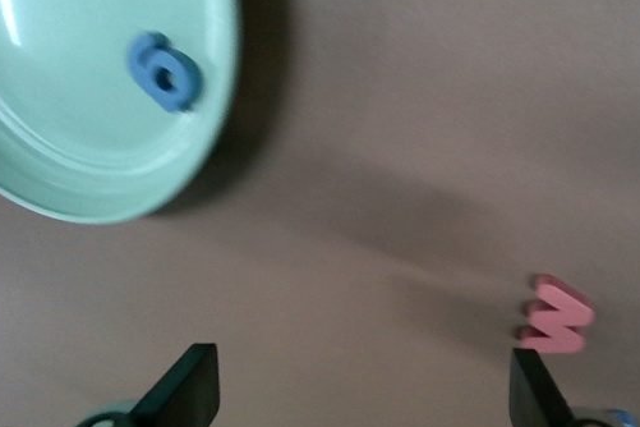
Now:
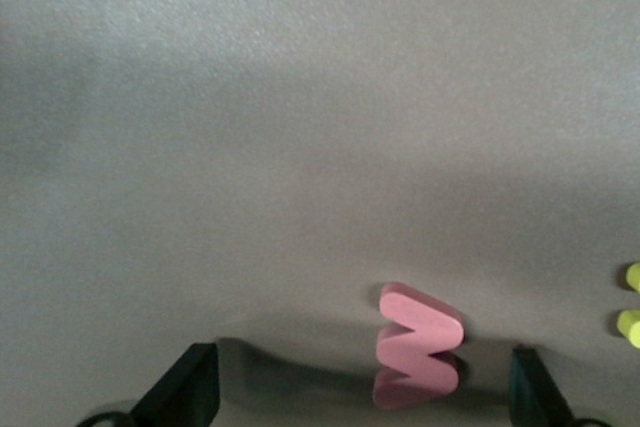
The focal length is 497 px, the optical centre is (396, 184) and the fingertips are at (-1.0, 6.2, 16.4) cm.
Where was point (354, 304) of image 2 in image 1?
[518, 284]
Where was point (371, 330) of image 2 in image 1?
[527, 301]
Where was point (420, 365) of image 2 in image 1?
[559, 332]
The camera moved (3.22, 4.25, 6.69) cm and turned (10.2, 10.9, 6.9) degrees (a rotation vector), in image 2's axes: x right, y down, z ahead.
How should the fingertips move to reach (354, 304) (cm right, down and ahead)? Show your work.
Same point in image 1: (518, 284)
Lens distortion: small
Corrected for the turn = (518, 284) rotated by (-10.2, -10.9, -6.9) degrees = (441, 365)
Shift in x = 441 - 354 = 87 px
Pixels from centre = 441 - 396 = 45 px
Depth = (focal length × move right - pixels from centre × move ahead) / shift = (497 × 3.22 - 45 × 6.69) / 87 = (1600.34 - 301.05) / 87 = 1299.29 / 87 = 14.9 cm
Right of the camera = (x - centre x) × depth / focal length = (354 - 396) × 14.9 / 497 = -1.3 cm
Down from the camera = (y - centre y) × depth / focal length = (304 - 184) × 14.9 / 497 = 3.6 cm
From the fingertips = (right, down, depth) - fingertips = (-1.3, 3.6, 14.9) - (-1.0, 6.2, 16.4) = (-0.3, -2.6, -1.5) cm
Would the fingertips close on that exact spot? no
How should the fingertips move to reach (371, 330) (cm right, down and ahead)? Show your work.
Same point in image 1: (527, 301)
Lens distortion: small
Corrected for the turn = (527, 301) rotated by (-10.2, -10.9, -6.9) degrees = (453, 382)
Shift in x = 453 - 371 = 82 px
Pixels from centre = 453 - 396 = 57 px
Depth = (focal length × move right - pixels from centre × move ahead) / shift = (497 × 3.22 - 57 × 6.69) / 82 = (1600.34 - 381.33) / 82 = 1219.01 / 82 = 14.9 cm
Right of the camera = (x - centre x) × depth / focal length = (371 - 396) × 14.9 / 497 = -0.7 cm
Down from the camera = (y - centre y) × depth / focal length = (330 - 184) × 14.9 / 497 = 4.4 cm
From the fingertips = (right, down, depth) - fingertips = (-0.7, 4.4, 14.9) - (-1.0, 6.2, 16.4) = (0.3, -1.8, -1.5) cm
Would the fingertips close on that exact spot? no
